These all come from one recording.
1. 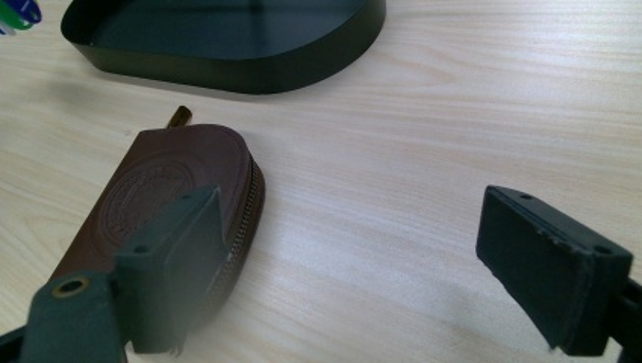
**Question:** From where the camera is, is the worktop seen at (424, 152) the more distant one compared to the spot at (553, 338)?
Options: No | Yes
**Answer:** Yes

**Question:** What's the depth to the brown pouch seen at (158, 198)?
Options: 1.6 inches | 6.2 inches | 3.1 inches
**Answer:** 6.2 inches

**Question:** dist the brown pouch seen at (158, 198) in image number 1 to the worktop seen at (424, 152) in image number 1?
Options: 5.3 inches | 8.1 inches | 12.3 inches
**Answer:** 5.3 inches

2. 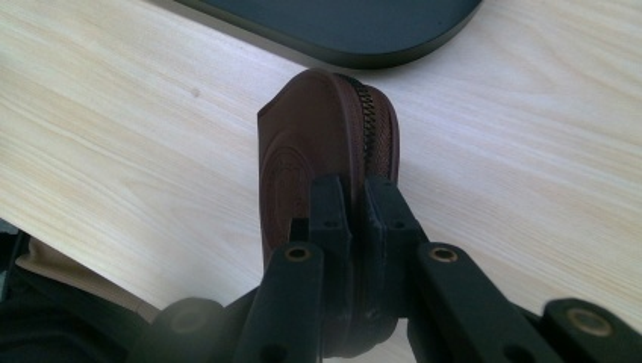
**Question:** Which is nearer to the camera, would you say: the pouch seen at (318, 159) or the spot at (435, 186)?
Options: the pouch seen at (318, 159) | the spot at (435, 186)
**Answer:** the pouch seen at (318, 159)

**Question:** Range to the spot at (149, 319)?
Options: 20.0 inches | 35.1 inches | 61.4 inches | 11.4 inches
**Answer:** 11.4 inches

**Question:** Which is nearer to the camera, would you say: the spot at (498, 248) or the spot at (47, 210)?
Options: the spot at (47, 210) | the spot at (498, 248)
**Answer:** the spot at (498, 248)

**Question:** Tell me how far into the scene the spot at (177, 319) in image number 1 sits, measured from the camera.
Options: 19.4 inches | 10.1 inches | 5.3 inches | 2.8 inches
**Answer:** 2.8 inches

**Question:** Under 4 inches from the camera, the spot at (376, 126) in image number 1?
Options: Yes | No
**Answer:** No

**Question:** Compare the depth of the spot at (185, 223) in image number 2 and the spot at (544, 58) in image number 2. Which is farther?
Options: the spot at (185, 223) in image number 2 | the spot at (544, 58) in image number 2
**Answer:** the spot at (185, 223) in image number 2

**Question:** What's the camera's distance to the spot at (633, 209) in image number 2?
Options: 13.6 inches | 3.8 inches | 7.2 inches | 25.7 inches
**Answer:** 7.2 inches

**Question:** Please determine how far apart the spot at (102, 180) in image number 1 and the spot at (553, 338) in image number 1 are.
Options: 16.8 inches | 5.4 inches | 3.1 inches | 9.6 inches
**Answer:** 9.6 inches

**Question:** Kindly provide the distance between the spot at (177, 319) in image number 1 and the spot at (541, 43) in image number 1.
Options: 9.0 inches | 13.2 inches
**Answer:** 9.0 inches

